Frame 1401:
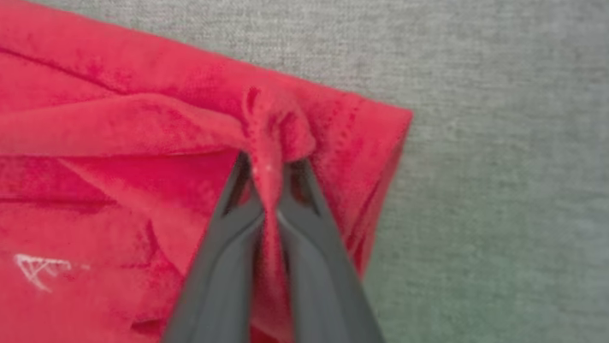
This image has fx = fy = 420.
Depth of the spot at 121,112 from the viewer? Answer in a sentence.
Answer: The spot at 121,112 is at a depth of 4.3 inches.
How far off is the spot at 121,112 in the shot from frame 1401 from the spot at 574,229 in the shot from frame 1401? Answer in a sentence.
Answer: In the real scene, the spot at 574,229 in the shot from frame 1401 and the spot at 121,112 in the shot from frame 1401 are separated by 4.7 inches, point to point.
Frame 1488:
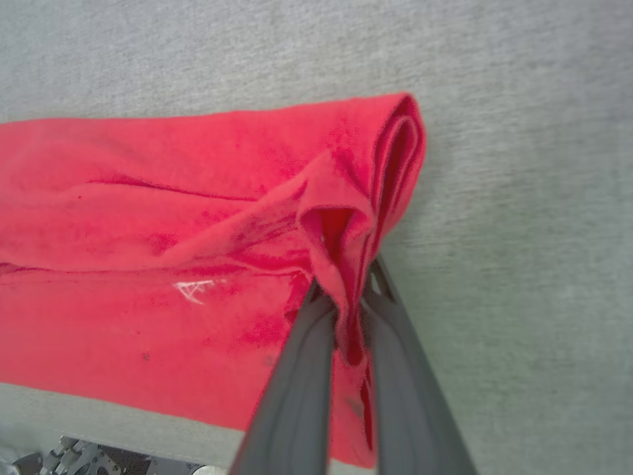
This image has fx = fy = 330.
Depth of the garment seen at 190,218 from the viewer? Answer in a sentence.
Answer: In this image, the depth of the garment seen at 190,218 is roughly 5.4 inches.
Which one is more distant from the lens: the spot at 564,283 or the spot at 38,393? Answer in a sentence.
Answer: Measured from the camera, the farther of the spot at 564,283 and the spot at 38,393 is the spot at 38,393.
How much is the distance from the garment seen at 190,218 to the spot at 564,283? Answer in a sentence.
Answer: The 3D distance between the garment seen at 190,218 and the spot at 564,283 comes to 5.5 inches.
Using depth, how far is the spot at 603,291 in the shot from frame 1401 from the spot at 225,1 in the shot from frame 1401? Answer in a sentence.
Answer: The actual distance between the spot at 603,291 in the shot from frame 1401 and the spot at 225,1 in the shot from frame 1401 is close to 4.9 inches.
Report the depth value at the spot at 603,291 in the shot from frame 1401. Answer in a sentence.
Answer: Seen from the camera, the spot at 603,291 in the shot from frame 1401 lies at a depth of 4.2 inches.
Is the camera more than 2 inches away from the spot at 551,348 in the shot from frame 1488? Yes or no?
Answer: Yes
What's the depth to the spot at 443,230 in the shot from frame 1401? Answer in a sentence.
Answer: Judging by eye, the spot at 443,230 in the shot from frame 1401 is 4.4 inches from the camera.
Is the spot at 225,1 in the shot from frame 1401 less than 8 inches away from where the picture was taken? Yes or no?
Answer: Yes
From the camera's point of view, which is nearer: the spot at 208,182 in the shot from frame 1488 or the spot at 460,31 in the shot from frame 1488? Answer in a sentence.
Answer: In the depth comparison of the spot at 208,182 in the shot from frame 1488 and the spot at 460,31 in the shot from frame 1488, the closer one is the spot at 460,31 in the shot from frame 1488.
